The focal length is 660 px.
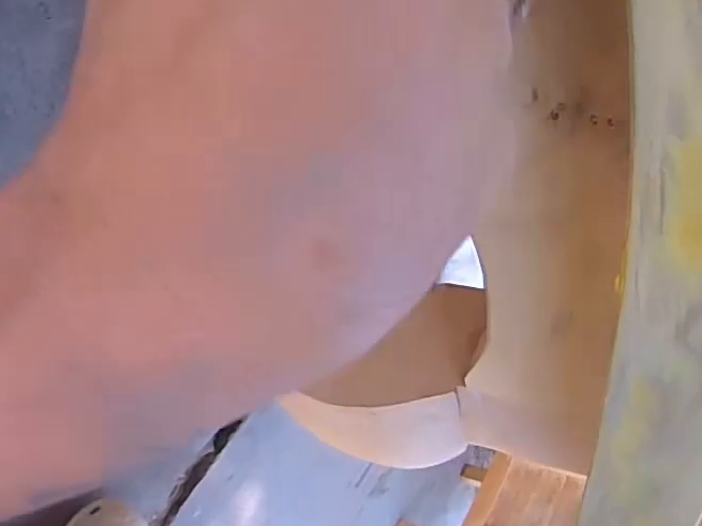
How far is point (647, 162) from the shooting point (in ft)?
0.519

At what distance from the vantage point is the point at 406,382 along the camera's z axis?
39.5cm

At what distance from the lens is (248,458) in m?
0.831

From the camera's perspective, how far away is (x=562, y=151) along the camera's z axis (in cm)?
22.5

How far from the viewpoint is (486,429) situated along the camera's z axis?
41.1 centimetres

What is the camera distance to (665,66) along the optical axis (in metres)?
0.136
